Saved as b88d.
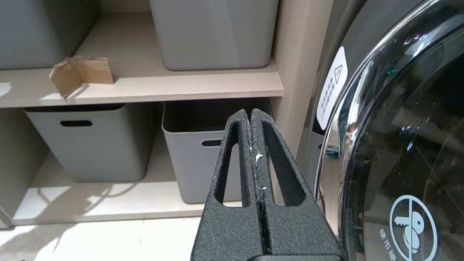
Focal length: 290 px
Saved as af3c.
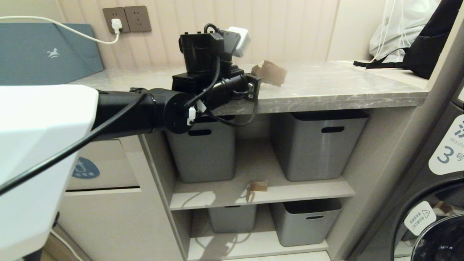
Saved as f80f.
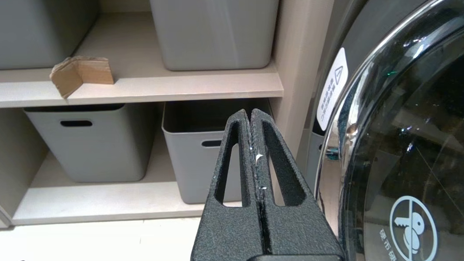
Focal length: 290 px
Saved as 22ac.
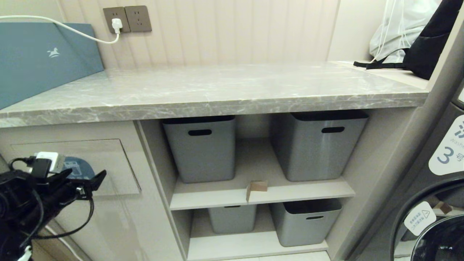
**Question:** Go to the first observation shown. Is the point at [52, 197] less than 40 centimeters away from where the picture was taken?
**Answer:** no

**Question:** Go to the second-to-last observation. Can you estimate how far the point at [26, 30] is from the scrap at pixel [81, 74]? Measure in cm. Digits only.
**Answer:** 13.4

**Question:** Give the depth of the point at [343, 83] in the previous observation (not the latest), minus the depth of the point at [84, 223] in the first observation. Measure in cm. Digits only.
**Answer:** -52.1

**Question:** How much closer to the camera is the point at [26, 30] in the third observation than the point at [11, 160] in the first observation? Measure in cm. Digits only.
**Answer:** 22.4

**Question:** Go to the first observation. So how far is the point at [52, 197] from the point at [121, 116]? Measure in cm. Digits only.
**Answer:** 36.5

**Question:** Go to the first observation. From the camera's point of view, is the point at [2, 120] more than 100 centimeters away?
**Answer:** no

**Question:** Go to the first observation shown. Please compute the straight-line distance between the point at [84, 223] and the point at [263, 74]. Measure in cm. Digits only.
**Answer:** 65.5

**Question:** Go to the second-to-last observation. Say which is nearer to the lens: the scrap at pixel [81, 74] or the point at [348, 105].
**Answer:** point at [348, 105]

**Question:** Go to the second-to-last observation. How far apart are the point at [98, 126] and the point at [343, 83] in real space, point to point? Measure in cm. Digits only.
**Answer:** 60.5

